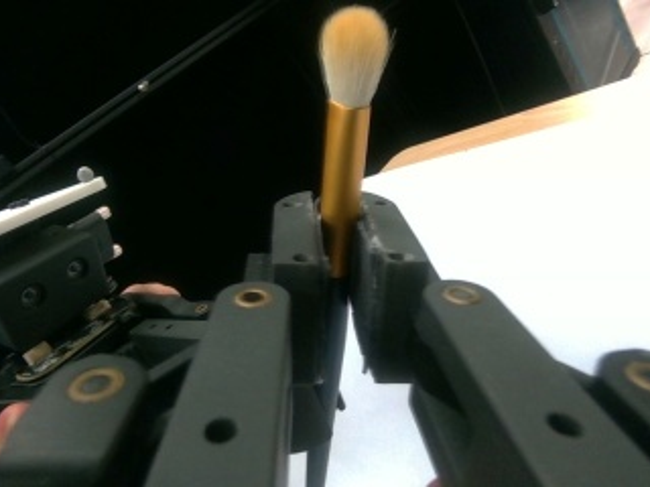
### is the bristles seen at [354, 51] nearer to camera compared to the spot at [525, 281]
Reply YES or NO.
YES

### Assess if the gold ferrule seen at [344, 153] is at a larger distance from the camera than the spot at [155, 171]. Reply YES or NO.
NO

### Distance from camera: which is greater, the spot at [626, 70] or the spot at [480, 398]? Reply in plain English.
Probably the spot at [626, 70].

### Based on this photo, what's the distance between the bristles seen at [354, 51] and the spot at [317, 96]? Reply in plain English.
About 137.5 cm, straight-line.

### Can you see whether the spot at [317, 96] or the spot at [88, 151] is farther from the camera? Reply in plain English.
The spot at [317, 96] is further away.

